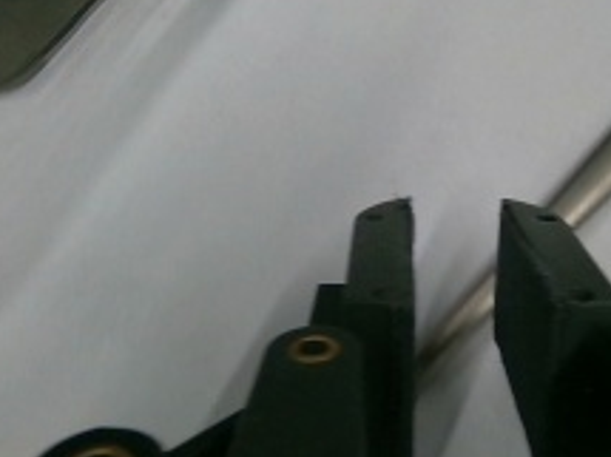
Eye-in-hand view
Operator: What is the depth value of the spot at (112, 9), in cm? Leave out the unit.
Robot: 16.5
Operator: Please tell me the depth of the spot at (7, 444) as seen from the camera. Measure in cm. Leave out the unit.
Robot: 12.1
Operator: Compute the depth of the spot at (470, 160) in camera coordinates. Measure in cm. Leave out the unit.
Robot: 13.5
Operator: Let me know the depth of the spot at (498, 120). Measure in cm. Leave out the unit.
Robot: 13.9
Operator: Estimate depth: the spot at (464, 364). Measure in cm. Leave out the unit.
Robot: 11.7
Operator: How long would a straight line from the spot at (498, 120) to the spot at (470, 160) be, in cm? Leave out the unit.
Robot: 1.3
